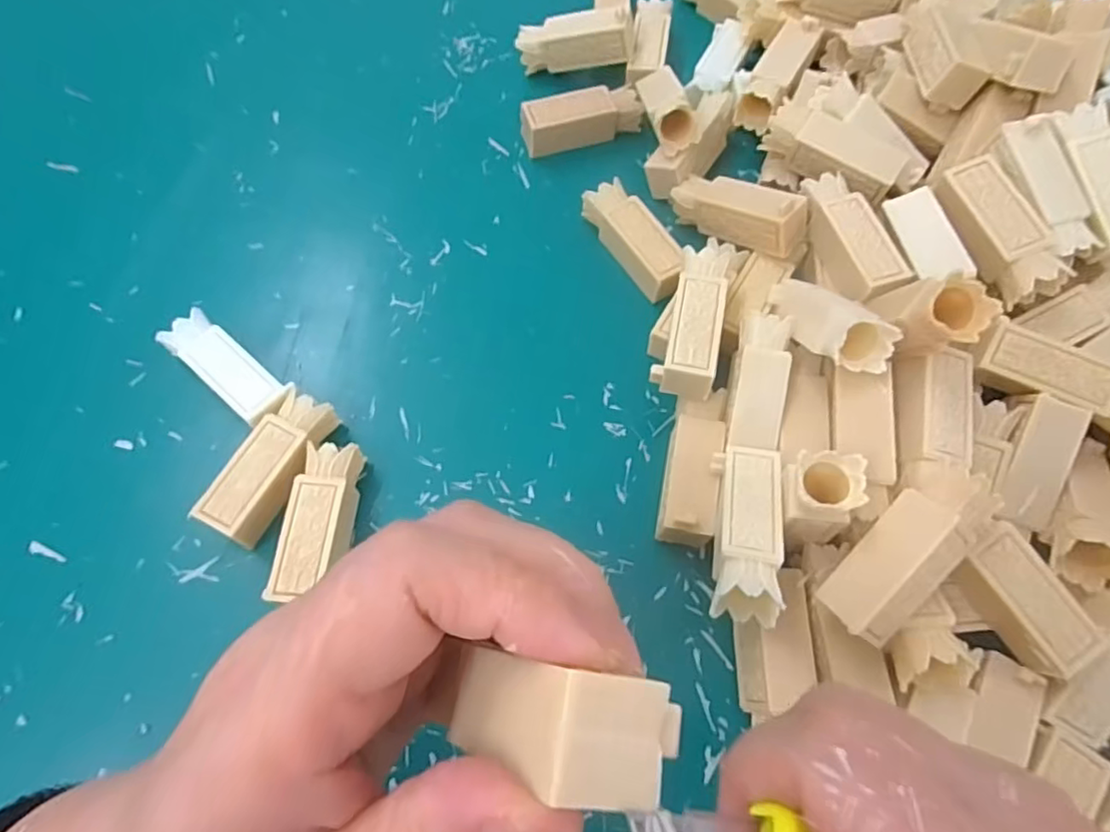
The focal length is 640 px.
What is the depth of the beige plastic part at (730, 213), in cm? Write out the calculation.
Edges: (669, 198), (807, 231)
True size ≈ 6.5 cm
Size in the image = sqrt((807 - 669)^2 + (231 - 198)^2) = 142 px
Distance from the camera = focal length * true size / size in the image = 640 * 6.5 / 142 = 29.3 cm
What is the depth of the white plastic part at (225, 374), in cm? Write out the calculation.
Edges: (175, 319), (273, 407)
True size ≈ 5.6 cm
Size in the image = sqrt((273 - 175)^2 + (407 - 319)^2) = 132 px
Distance from the camera = focal length * true size / size in the image = 640 * 5.6 / 132 = 27.2 cm
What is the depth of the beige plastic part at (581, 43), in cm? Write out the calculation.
Edges: (515, 47), (633, 30)
True size ≈ 6.4 cm
Size in the image = sqrt((633 - 515)^2 + (47 - 30)^2) = 119 px
Distance from the camera = focal length * true size / size in the image = 640 * 6.4 / 119 = 34.4 cm
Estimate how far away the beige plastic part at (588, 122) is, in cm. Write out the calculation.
Edges: (521, 133), (641, 104)
True size ≈ 6.5 cm
Size in the image = sqrt((641 - 521)^2 + (133 - 104)^2) = 123 px
Distance from the camera = focal length * true size / size in the image = 640 * 6.5 / 123 = 33.8 cm
